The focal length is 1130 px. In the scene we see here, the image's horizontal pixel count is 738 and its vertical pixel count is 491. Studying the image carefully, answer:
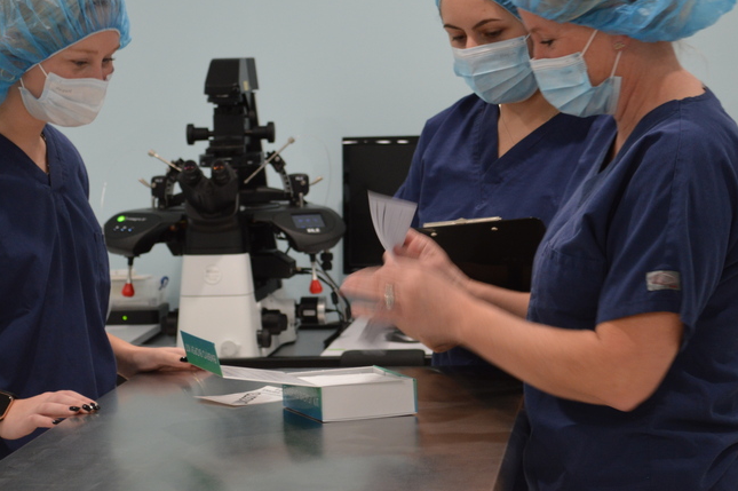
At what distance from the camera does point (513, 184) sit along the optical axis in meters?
1.85

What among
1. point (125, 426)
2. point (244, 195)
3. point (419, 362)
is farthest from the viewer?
point (244, 195)

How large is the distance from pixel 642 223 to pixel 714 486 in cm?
34

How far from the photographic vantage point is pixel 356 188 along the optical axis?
3.24 m

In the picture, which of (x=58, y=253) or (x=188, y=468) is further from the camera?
(x=58, y=253)

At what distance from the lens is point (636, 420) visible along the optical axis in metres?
1.31

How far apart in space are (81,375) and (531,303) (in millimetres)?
725

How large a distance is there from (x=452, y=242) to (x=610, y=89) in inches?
14.5

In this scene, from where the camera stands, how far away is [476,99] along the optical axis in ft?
6.40

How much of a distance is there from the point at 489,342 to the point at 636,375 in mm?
174

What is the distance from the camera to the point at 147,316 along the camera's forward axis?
10.4 feet

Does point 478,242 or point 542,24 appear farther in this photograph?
point 478,242

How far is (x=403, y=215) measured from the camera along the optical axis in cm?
155

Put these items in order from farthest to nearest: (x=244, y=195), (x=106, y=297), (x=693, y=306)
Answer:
1. (x=244, y=195)
2. (x=106, y=297)
3. (x=693, y=306)

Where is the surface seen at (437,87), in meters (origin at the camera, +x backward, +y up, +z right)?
(-3.39, 0.48, 0.21)

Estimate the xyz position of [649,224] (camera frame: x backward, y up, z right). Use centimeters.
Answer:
(-125, 2, 31)

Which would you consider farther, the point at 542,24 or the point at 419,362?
the point at 419,362

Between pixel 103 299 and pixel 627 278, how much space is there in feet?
3.12

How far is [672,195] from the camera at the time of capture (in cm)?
124

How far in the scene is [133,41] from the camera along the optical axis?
135 inches

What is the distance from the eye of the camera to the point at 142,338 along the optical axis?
9.98 ft

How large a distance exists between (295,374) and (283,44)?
1.94 metres

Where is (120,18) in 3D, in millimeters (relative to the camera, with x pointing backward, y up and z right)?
(-1806, 364, -399)
